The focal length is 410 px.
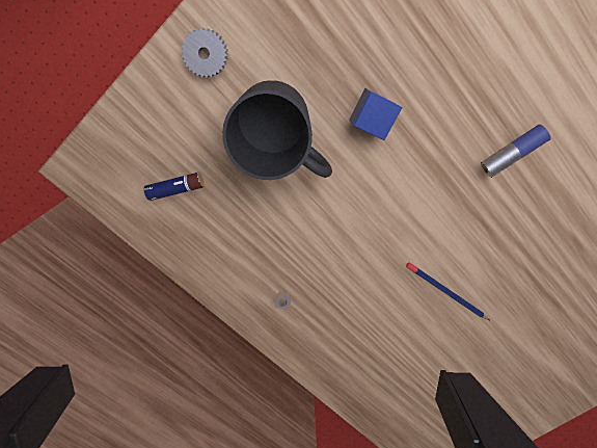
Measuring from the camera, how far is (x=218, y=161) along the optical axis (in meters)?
0.47

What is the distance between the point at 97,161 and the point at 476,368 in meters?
0.57

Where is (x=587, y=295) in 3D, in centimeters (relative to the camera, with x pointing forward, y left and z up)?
(54.8, -38.3, -9.5)

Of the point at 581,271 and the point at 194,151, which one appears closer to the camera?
the point at 194,151

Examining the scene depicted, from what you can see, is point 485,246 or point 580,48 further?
point 485,246

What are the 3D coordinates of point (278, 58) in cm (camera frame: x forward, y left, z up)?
(42.8, 2.0, 17.0)

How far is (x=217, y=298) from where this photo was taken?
1.786ft

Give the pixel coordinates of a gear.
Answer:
(196,57)

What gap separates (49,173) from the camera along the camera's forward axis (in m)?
0.47

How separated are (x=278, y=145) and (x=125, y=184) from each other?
0.18 m

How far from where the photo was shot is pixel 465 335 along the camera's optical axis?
57.2cm

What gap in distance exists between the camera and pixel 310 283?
1.759ft

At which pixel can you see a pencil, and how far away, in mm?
(445, 290), 534 mm

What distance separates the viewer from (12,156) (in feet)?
3.76

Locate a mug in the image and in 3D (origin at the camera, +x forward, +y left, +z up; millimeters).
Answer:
(271, 133), at (454, 30, 99)

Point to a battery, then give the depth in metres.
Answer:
(173, 186), 0.463 metres

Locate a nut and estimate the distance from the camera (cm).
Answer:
(282, 304), 54.3 cm

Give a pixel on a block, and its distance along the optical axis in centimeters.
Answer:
(375,114), 41.6 centimeters

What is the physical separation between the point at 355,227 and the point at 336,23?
0.23m

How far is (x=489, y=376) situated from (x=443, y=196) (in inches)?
11.78

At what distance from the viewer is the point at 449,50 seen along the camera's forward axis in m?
0.43

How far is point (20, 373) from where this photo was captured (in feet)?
1.91
